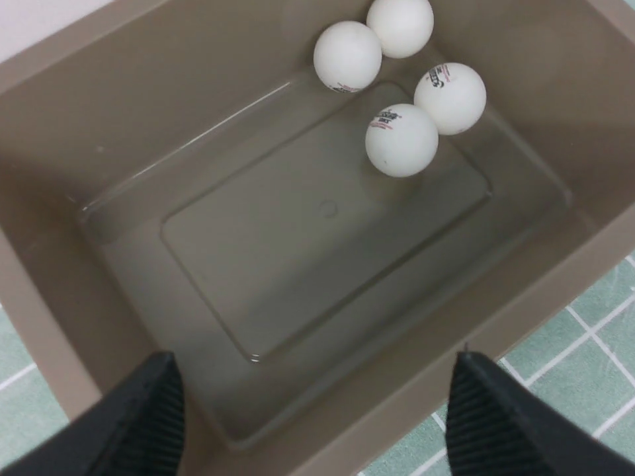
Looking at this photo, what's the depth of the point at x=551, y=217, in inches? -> About 14 inches.
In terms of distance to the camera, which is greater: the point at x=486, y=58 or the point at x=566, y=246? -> The point at x=486, y=58, it's more distant.
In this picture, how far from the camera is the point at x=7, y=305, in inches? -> It's 9 inches away.
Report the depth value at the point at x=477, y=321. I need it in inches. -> It's about 9 inches away.
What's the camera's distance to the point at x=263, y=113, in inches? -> 14 inches.
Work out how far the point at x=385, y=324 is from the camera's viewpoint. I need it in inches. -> I'd say 13 inches.
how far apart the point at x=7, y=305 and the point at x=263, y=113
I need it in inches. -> Close to 8 inches.
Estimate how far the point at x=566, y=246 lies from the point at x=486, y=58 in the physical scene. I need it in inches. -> It's about 6 inches.
